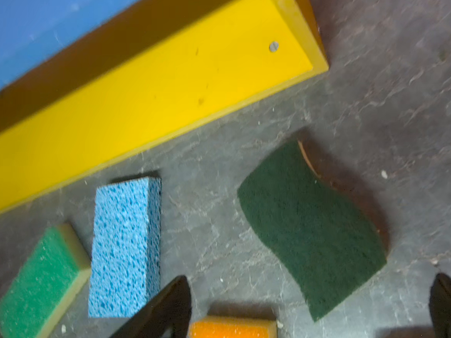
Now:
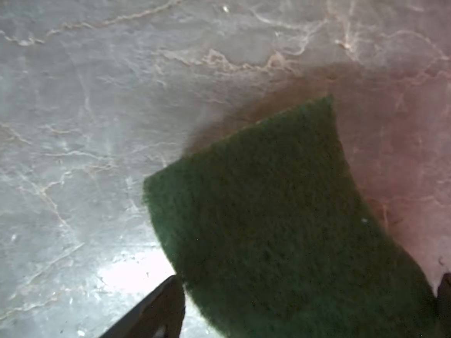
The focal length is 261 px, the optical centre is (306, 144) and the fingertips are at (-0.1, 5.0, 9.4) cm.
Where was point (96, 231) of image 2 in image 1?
[224, 227]
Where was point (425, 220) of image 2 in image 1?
[366, 185]
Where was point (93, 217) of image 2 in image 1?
[223, 220]
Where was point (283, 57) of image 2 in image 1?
[282, 132]
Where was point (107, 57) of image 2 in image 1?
[223, 155]
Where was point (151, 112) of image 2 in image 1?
[238, 170]
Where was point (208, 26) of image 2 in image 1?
[254, 131]
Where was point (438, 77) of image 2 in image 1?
[349, 115]
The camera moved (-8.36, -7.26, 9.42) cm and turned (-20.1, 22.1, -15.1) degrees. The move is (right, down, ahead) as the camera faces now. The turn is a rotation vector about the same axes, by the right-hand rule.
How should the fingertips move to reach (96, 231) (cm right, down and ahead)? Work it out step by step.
Match in image 1: (224, 227)
Lens distortion: small
With the camera's turn undone = (224, 227) rotated by (20.1, -22.1, 15.1) degrees = (86, 97)
Disparity in y = 97 - 231 = -134 px
Pixels from centre = 97 - 144 = -47 px
Depth = (focal length · move down - pixels from centre · move ahead) / disparity = (261 · (-7.26) - (-47) · 9.42) / (-134) = (-1894.86 - (-442.74)) / (-134) = -1452.12 / (-134) = 10.8 cm
Right of the camera ≈ -8.7 cm
Down from the camera ≈ 3.4 cm
From the fingertips = (right, down, depth) - fingertips = (-8.7, 3.4, 10.8) - (-0.1, 5.0, 9.4) = (-8.6, -1.6, 1.4) cm
Would closing now pinch that exact spot? no
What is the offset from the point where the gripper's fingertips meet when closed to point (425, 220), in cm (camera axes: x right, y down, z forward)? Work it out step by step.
Match in image 1: (366, 185)
Lens distortion: small
With the camera's turn undone = (366, 185) rotated by (20.1, -22.1, 15.1) degrees = (264, 93)
Disparity in x = 264 - 425 = -161 px
Pixels from centre = 264 - 306 = -42 px
Depth = (focal length · move right - pixels from centre · move ahead) / disparity = (261 · (-8.36) - (-42) · 9.42) / (-161) = (-2181.96 - (-395.64)) / (-161) = -1786.32 / (-161) = 11.1 cm
Right of the camera ≈ 5.1 cm
Down from the camera ≈ 3.0 cm
From the fingertips = (right, down, depth) - fingertips = (5.1, 3.0, 11.1) - (-0.1, 5.0, 9.4) = (5.2, -2.0, 1.7) cm
Would closing now pinch that exact spot? no
